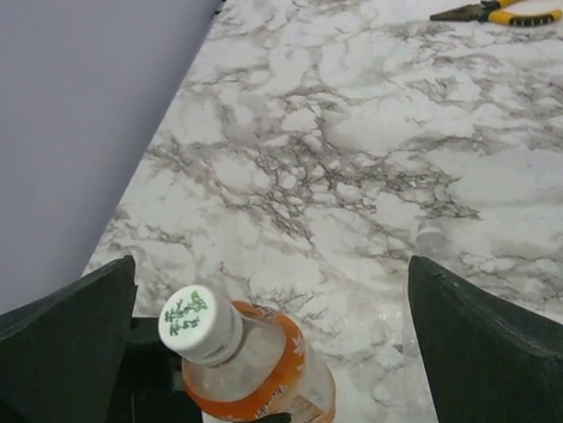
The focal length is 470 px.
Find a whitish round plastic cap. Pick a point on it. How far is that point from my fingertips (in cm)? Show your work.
Where the fingertips would meet: pixel (269, 271), depth ~ 14.9 cm
Whitish round plastic cap: pixel (200, 326), depth ~ 19.2 cm
Forward = object depth - fingertip depth = 19.2 - 14.9 = 4.3 cm
Right of the fingertips ~ -3.0 cm
Down from the fingertips ~ 2.8 cm
Distance = sqrt(forward**2 + right**2 + down**2) = sqrt(4.3**2 + (-3.0)**2 + 2.8**2) = 5.9 cm
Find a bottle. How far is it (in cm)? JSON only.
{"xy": [250, 367], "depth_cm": 22.1}
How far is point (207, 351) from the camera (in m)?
0.195
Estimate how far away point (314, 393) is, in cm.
29.1
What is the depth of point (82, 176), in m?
0.765
